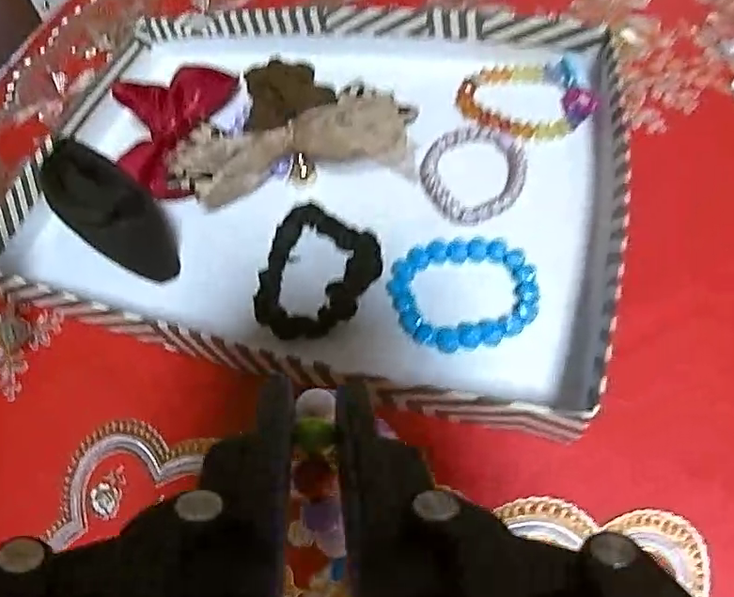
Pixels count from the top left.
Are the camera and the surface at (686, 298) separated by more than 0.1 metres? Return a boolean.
True
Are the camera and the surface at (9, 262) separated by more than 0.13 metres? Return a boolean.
True
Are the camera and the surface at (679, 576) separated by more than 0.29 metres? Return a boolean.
False
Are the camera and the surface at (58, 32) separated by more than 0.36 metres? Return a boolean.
True
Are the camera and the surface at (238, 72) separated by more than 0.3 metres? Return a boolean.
True
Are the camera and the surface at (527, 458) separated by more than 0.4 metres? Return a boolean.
False
